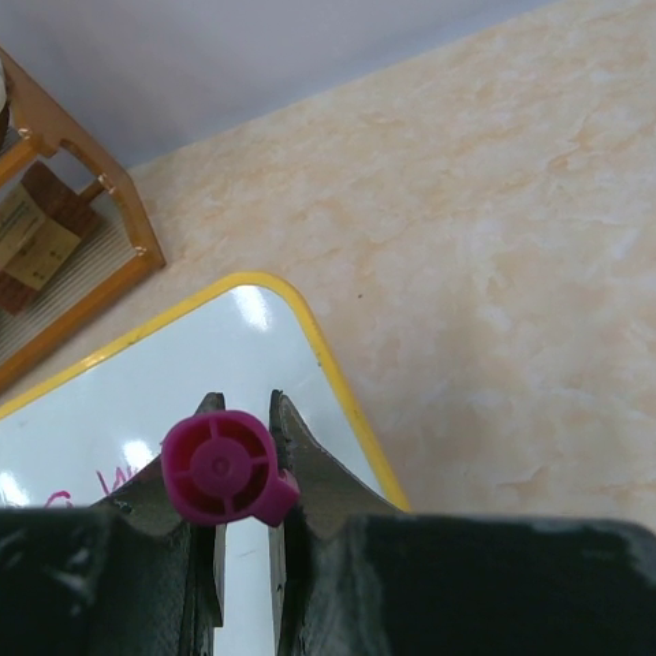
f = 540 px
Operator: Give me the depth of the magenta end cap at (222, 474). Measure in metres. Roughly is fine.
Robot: 0.08 metres
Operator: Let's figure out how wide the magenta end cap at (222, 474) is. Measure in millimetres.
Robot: 16 millimetres
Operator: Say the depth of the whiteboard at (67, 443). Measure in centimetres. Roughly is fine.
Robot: 25 centimetres
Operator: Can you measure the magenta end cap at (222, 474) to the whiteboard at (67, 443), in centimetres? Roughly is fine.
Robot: 19 centimetres
